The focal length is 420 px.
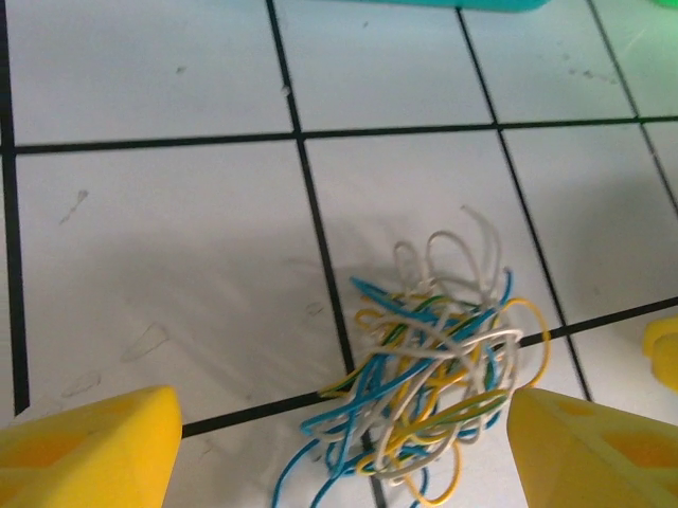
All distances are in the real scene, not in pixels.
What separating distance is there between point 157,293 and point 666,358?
0.166 meters

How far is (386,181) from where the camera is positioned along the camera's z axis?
0.576 feet

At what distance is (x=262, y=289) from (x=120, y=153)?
7.0cm

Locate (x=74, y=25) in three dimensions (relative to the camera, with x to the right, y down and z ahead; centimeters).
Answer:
(-9.8, -8.6, 15.5)

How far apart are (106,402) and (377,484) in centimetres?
9.7

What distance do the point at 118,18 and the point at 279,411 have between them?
0.524 feet

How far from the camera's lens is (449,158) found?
188 millimetres

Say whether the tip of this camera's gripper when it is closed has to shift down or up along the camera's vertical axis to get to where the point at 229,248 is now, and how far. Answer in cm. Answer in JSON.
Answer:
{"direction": "up", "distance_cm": 3.7}

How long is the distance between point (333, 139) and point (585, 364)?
0.475 feet

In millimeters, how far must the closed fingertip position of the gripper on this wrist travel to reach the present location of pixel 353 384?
44

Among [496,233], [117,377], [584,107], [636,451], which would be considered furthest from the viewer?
[584,107]

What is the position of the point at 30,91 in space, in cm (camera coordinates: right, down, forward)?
(-10.7, -5.7, 14.4)

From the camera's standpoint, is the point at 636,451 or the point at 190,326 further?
the point at 190,326

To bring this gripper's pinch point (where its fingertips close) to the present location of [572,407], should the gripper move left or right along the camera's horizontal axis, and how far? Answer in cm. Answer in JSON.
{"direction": "right", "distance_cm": 4.4}

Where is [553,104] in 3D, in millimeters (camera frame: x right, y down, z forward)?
(114, -80, 218)

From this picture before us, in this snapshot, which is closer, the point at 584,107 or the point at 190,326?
the point at 190,326

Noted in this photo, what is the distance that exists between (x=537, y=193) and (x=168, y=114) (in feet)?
0.542

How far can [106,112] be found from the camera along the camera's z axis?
150mm

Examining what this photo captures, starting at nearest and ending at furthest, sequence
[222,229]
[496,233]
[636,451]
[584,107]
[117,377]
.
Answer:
[636,451] → [117,377] → [222,229] → [496,233] → [584,107]

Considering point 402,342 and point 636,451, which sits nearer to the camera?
point 636,451

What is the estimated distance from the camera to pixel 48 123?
0.470ft

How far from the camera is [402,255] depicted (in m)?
0.168

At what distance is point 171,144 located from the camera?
0.154 meters

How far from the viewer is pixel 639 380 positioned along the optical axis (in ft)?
0.607

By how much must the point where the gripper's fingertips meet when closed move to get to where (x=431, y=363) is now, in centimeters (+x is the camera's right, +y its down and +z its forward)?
(2.6, -0.3, 2.7)

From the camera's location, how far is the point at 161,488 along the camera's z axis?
8.6 centimetres

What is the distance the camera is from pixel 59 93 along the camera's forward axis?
147 mm
